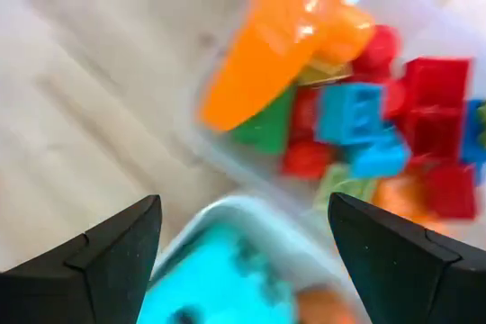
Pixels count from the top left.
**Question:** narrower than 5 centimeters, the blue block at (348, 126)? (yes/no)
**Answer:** yes

